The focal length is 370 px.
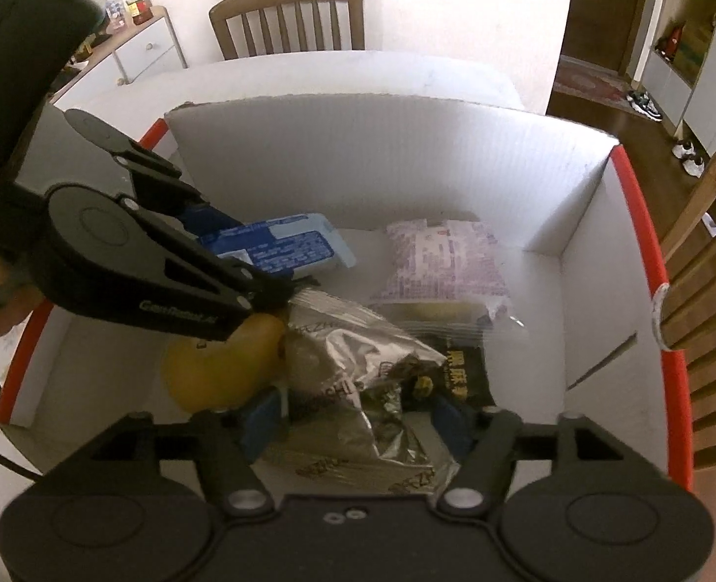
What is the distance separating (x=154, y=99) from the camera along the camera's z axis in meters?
0.457

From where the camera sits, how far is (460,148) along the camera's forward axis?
0.626 ft

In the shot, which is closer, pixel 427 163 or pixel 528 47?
pixel 427 163

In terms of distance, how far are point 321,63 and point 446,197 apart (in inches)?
13.66

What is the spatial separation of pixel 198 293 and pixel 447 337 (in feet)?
0.408

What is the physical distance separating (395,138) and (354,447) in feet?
0.528

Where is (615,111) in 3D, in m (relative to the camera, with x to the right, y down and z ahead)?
(1.596, -1.145, 1.663)

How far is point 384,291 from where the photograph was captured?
185mm

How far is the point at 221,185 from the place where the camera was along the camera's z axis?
246 mm

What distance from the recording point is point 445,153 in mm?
196

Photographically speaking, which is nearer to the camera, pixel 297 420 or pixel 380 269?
pixel 297 420

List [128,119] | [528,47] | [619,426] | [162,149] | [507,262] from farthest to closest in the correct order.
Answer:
[528,47]
[128,119]
[507,262]
[162,149]
[619,426]

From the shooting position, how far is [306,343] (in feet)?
0.487

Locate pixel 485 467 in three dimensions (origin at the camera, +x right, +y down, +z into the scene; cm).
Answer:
(2.6, 3.5, 6.4)

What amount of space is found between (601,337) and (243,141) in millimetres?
236

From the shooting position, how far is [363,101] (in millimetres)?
179

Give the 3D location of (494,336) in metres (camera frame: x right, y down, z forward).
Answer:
(0.085, 0.028, 0.215)

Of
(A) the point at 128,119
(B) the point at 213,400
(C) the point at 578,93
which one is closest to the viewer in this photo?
(B) the point at 213,400

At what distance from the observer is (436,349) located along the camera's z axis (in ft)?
0.600

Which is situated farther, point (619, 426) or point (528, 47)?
point (528, 47)

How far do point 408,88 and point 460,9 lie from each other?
2.572ft

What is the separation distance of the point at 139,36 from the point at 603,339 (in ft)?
4.442

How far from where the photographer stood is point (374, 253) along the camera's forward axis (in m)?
0.253
